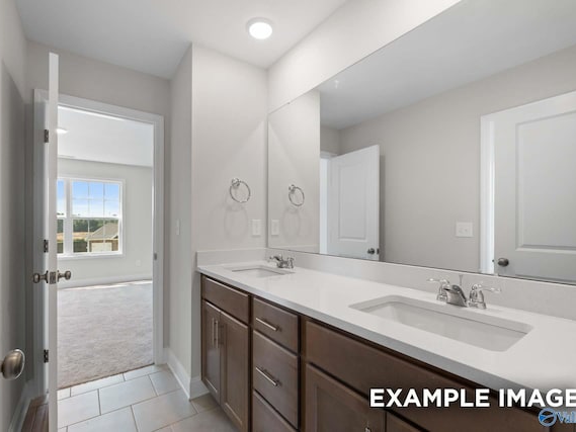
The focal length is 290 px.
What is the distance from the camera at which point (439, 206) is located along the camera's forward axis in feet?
4.48

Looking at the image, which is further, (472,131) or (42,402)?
(42,402)

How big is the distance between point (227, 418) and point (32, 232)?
1.79m

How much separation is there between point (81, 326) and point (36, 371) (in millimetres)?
1482

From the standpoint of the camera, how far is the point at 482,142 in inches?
47.6

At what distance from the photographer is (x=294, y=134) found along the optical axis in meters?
2.21

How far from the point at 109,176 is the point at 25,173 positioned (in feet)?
14.3

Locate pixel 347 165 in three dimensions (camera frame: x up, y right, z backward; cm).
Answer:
(32, 37, -183)

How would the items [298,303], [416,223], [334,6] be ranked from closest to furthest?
[298,303] < [416,223] < [334,6]

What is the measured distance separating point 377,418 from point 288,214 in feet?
5.08

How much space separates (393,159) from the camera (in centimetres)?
156

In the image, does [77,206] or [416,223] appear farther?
[77,206]

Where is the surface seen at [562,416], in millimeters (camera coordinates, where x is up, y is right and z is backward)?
(-375, 513, -561)

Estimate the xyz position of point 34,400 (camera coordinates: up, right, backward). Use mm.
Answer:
(-1267, -1743, -1964)

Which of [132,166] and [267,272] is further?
[132,166]

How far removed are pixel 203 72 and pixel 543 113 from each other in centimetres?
195

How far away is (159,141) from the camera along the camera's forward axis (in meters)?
2.52

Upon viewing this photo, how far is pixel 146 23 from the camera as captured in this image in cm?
188

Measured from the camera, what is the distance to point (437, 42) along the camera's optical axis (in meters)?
1.37

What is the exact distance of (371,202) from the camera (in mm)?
1696

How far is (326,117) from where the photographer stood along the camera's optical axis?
6.33 ft

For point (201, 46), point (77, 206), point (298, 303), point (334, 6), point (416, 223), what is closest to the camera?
point (298, 303)

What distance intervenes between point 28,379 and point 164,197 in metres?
1.58
